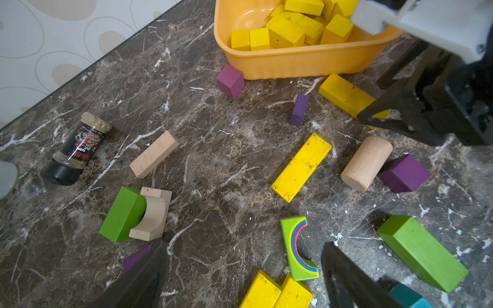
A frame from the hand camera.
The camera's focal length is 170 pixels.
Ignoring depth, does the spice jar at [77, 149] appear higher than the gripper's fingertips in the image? yes
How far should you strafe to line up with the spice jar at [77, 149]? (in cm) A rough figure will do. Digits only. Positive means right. -25
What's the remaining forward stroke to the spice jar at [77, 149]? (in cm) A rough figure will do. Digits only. 17
